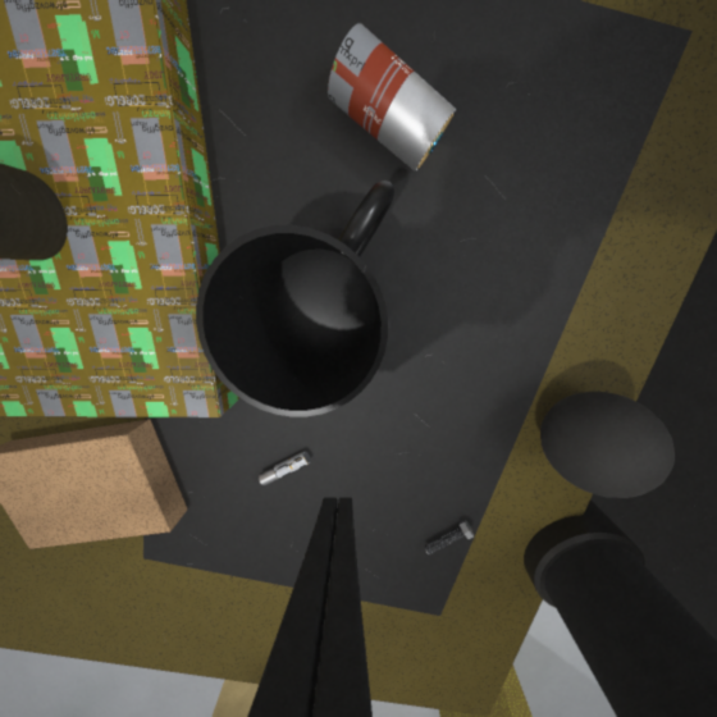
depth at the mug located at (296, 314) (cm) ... 20
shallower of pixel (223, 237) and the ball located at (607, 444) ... ball located at (607, 444)
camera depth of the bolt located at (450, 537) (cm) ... 25
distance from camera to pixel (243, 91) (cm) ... 17
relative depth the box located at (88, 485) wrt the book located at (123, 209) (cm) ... 6
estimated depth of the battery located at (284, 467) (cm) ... 23
